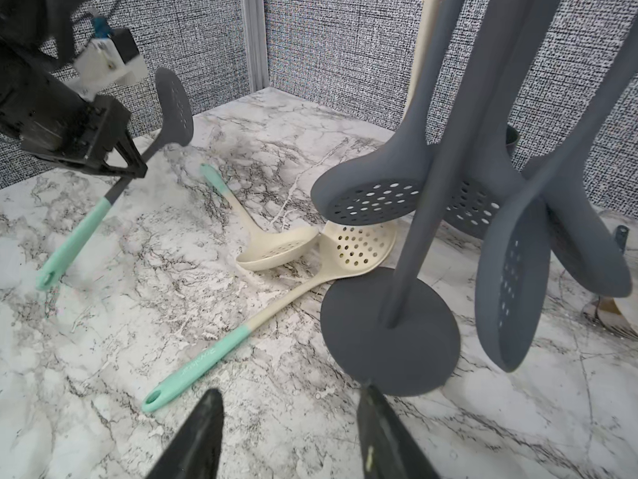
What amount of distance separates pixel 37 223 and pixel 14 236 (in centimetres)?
3.2

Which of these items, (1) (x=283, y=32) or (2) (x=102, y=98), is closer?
(2) (x=102, y=98)

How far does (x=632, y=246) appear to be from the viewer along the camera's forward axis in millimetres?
442

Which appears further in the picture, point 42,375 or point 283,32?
point 283,32

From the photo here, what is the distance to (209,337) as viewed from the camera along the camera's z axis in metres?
0.328

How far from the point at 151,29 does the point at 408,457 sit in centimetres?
82.3

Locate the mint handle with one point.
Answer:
(74, 239)

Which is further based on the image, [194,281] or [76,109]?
[194,281]

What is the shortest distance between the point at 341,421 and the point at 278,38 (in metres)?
0.817

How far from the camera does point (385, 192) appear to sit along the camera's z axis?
9.36 inches

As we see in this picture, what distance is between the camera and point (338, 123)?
69.8 centimetres

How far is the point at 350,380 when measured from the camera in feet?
0.992

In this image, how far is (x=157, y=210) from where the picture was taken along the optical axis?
0.474m

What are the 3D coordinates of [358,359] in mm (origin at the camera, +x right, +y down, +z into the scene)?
(37, 110, 314)

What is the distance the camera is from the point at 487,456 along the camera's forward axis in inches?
10.49

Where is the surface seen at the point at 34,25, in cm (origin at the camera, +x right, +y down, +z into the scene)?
(-20.0, -13.9, 19.6)

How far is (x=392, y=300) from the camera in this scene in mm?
309

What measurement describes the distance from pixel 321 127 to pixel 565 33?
409mm
